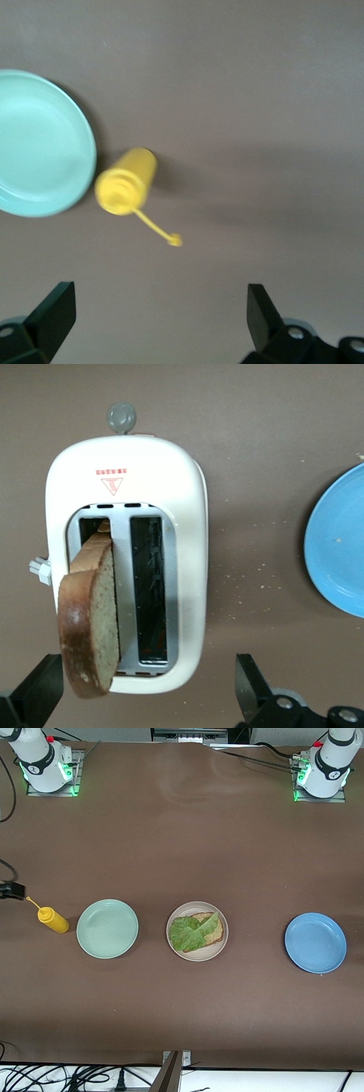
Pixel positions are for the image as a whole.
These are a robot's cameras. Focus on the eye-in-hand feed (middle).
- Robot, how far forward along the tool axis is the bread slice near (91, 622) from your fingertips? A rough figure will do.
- 0.02 m
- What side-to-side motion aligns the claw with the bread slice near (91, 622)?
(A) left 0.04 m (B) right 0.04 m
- A
